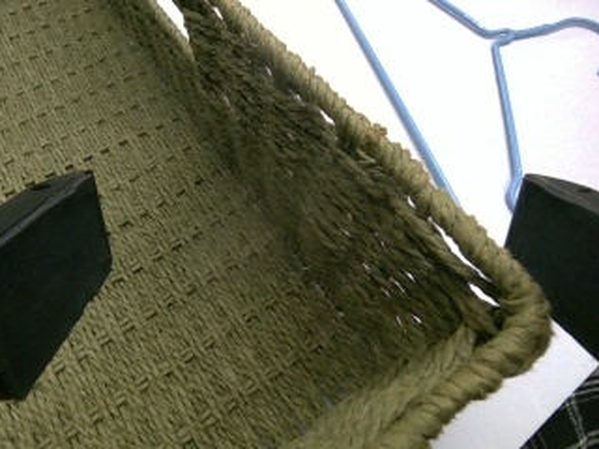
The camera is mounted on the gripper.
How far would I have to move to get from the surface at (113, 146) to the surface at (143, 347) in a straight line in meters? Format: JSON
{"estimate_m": 0.119}

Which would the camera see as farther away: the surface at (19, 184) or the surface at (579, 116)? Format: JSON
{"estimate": "surface at (579, 116)"}

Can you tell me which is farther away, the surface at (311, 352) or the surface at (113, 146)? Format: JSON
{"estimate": "surface at (113, 146)"}

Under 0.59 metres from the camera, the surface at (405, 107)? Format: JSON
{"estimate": true}

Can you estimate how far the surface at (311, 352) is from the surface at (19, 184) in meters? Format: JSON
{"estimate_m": 0.179}

